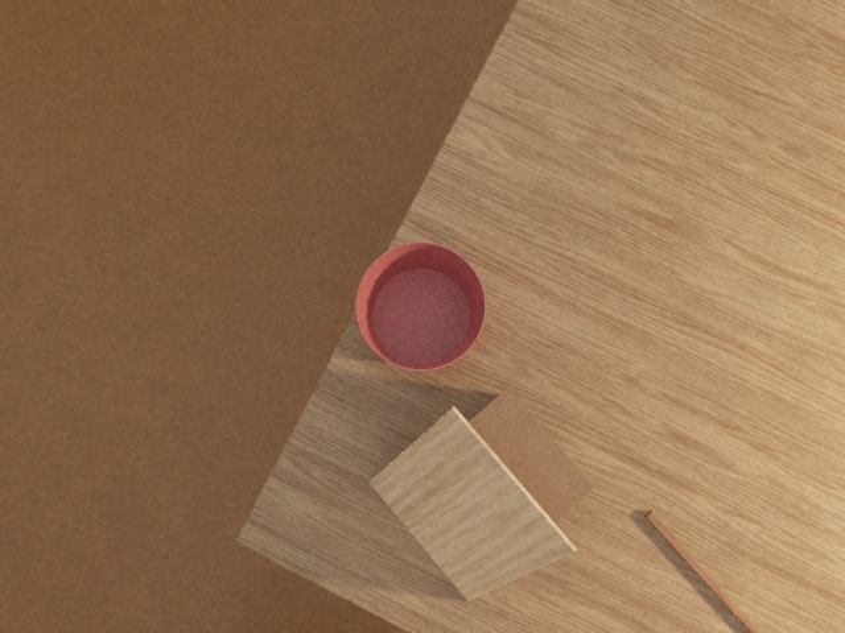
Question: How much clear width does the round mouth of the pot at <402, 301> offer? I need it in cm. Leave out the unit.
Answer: 12.5

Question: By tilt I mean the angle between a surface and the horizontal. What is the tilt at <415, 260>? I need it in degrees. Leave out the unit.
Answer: 80

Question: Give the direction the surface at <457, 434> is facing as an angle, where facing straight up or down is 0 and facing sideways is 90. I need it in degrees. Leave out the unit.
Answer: 60

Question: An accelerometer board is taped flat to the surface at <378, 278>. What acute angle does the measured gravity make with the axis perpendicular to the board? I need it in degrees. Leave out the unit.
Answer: 80

